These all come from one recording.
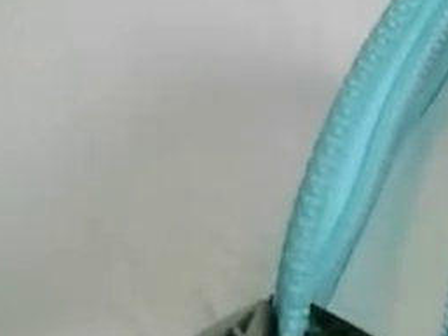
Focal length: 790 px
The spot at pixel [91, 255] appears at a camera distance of thirty-seven centimetres.
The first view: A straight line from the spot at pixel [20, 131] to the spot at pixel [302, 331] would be thirty centimetres long.
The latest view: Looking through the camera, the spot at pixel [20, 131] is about forty centimetres away.
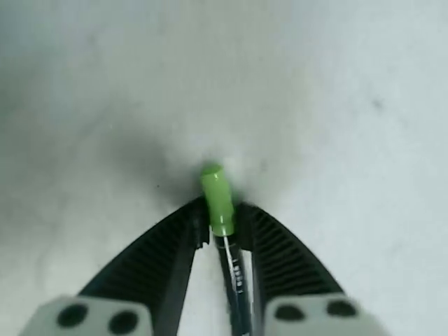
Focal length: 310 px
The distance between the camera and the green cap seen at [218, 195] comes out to thirteen centimetres.
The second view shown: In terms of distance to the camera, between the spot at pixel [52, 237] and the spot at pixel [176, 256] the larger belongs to the spot at pixel [52, 237].
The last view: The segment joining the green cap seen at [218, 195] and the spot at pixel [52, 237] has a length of eight centimetres.
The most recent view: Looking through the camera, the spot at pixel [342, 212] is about fifteen centimetres away.
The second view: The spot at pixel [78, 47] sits twelve centimetres from the camera.
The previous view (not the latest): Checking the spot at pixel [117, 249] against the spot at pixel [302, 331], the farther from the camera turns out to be the spot at pixel [117, 249].
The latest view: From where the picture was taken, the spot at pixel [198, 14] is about eleven centimetres away.
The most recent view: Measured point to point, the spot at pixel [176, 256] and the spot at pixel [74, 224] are six centimetres apart.
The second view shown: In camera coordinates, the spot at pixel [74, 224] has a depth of fourteen centimetres.
